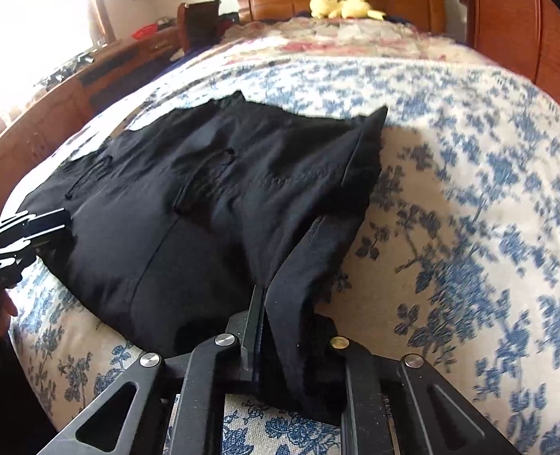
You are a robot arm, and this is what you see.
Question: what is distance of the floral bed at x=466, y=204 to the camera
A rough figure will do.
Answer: 18cm

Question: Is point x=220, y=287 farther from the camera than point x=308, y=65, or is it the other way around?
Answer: point x=308, y=65

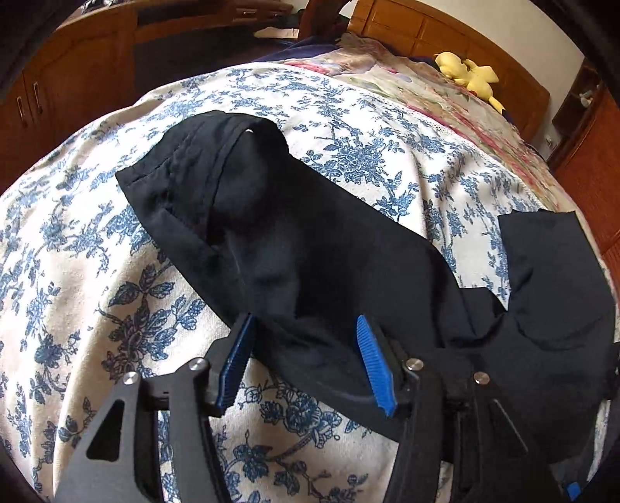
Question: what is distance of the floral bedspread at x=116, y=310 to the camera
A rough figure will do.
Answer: 9cm

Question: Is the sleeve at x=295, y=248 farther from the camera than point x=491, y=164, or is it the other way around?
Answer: point x=491, y=164

